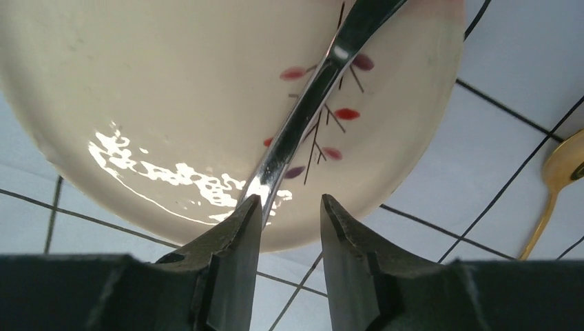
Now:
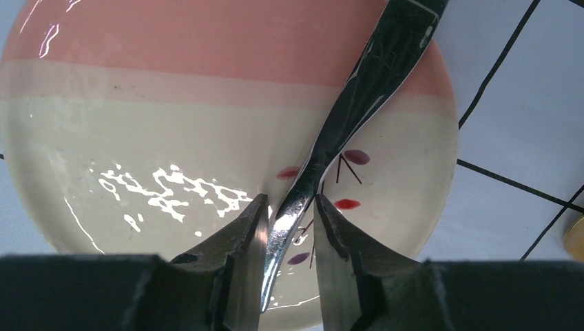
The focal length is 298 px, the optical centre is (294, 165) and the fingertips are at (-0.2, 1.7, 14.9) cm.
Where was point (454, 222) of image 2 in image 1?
[445, 145]
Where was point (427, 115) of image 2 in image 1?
[436, 21]
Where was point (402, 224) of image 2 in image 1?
[397, 143]
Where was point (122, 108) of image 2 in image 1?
out of view
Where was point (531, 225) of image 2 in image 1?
[516, 153]
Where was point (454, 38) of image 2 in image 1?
out of view
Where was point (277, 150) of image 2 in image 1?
[280, 47]
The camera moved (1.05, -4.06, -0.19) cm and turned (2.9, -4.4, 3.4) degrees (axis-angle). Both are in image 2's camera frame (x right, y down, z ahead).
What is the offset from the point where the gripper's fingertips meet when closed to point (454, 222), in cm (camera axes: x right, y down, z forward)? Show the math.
In image 1: (445, 145)
Lens distortion: small
Corrected for the turn = (445, 145) rotated by (-2.9, 4.4, -3.4) degrees = (473, 150)
Parallax in y = 150 - 222 = -72 px
Pixels from centre = 150 - 165 = -15 px
Depth = (focal length * move down - pixels from centre * move ahead) / parallax = (298 * (-4.06) - (-15) * (-0.19)) / (-72) = (-1209.88 - 2.85) / (-72) = -1212.73 / (-72) = 16.8 cm
Right of the camera = (x - centre x) * depth / focal length = (454 - 294) * 16.8 / 298 = 9.0 cm
Down from the camera = (y - centre y) * depth / focal length = (222 - 165) * 16.8 / 298 = 3.2 cm
Offset = (right, down, depth) - fingertips = (9.0, 3.2, 16.8) - (-0.2, 1.7, 14.9) = (9.2, 1.5, 1.9) cm
If I closed now, would that point be between the fingertips? no
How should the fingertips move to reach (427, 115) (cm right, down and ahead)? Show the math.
In image 1: (436, 21)
Lens distortion: small
Corrected for the turn = (436, 21) rotated by (-2.9, 4.4, -3.4) degrees = (453, 25)
Parallax in y = 25 - 115 = -90 px
Pixels from centre = 25 - 165 = -140 px
Depth = (focal length * move down - pixels from centre * move ahead) / parallax = (298 * (-4.06) - (-140) * (-0.19)) / (-90) = (-1209.88 - 26.6) / (-90) = -1236.48 / (-90) = 13.7 cm
Right of the camera = (x - centre x) * depth / focal length = (427 - 294) * 13.7 / 298 = 6.1 cm
Down from the camera = (y - centre y) * depth / focal length = (115 - 165) * 13.7 / 298 = -2.3 cm
Offset = (right, down, depth) - fingertips = (6.1, -2.3, 13.7) - (-0.2, 1.7, 14.9) = (6.3, -4.0, -1.2) cm
If I closed now, would that point be between the fingertips? no
